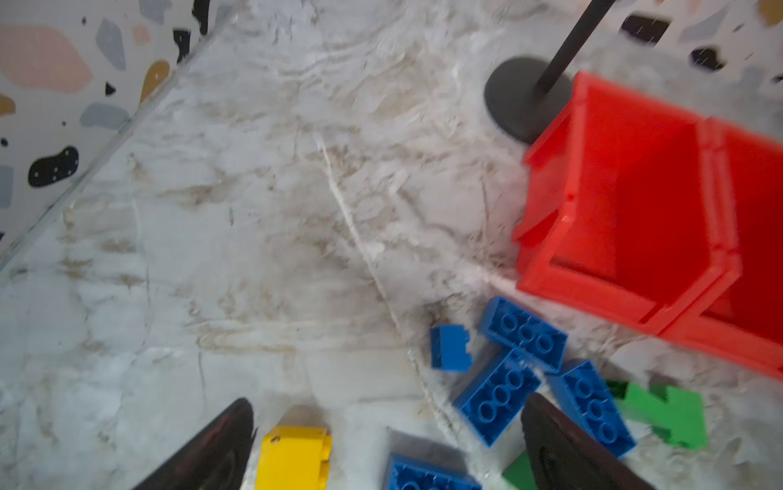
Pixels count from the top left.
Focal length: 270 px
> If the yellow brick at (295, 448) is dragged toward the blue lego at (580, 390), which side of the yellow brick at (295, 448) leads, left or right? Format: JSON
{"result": "right"}
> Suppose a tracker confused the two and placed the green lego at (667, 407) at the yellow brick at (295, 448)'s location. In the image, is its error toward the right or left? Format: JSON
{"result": "left"}
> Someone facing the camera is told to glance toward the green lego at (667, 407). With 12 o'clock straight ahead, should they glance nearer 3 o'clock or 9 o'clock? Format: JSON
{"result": "9 o'clock"}
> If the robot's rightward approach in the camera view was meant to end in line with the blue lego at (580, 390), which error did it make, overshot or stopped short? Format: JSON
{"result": "stopped short"}
